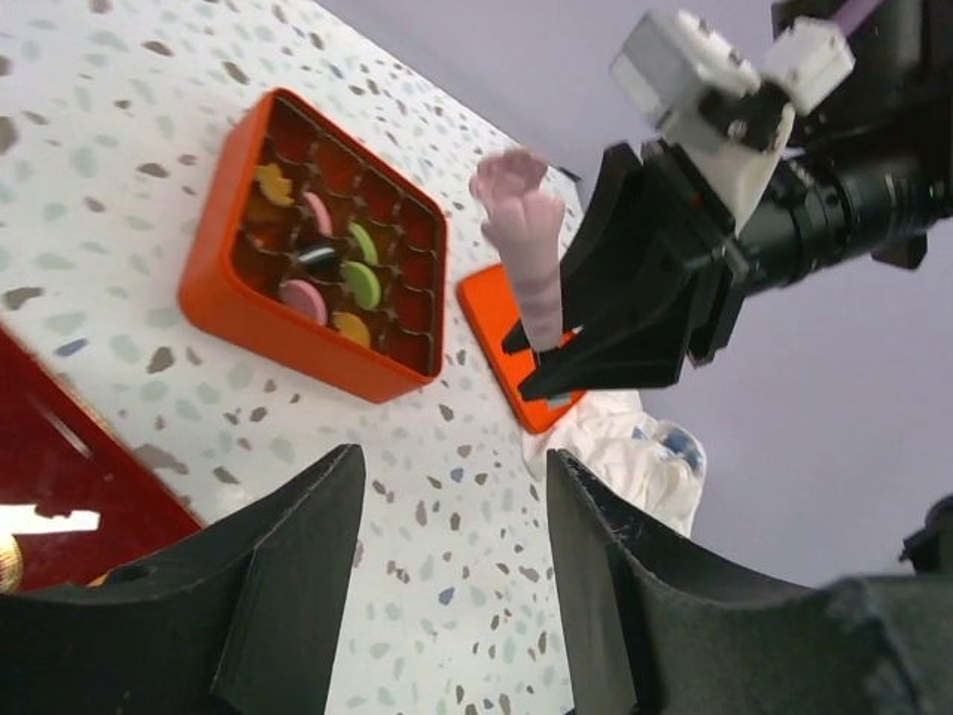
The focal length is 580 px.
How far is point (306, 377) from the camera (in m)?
0.423
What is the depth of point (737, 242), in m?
0.228
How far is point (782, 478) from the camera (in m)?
0.772
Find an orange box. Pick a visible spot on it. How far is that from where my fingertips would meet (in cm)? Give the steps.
Where the fingertips would meet: pixel (453, 458), depth ≈ 14.8 cm
Orange box: pixel (411, 231), depth ≈ 51.3 cm
Forward = object depth − fingertip depth = 51.3 − 14.8 = 36.5 cm
Right of the fingertips ≈ -5.7 cm
Down from the fingertips ≈ -13.9 cm
Total distance = √(forward² + right² + down²) = √(36.5² + (-5.7)² + (-13.9)²) = 39.5 cm
